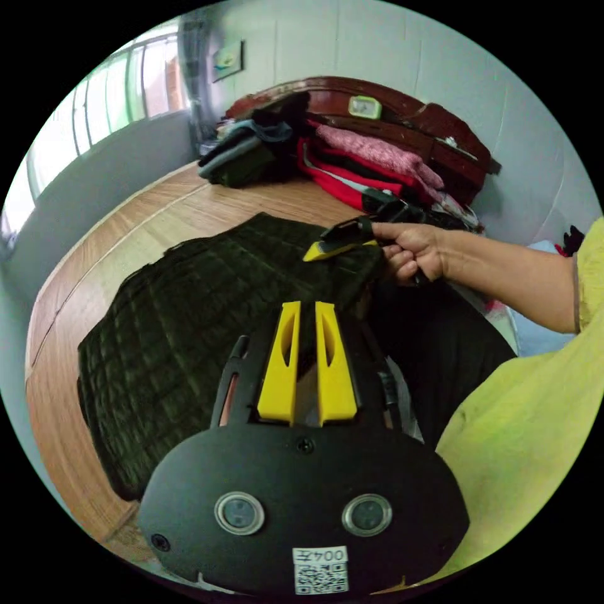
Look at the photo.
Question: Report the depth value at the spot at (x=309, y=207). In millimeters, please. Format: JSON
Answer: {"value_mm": 746}

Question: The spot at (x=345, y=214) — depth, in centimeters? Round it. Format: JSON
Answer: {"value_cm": 71}

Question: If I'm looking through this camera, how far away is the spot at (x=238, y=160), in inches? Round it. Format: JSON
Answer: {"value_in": 32}

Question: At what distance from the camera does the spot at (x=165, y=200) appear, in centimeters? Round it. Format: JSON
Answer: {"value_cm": 88}

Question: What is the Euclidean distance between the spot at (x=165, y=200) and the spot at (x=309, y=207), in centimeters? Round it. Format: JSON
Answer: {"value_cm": 105}

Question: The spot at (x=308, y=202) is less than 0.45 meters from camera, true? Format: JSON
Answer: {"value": false}

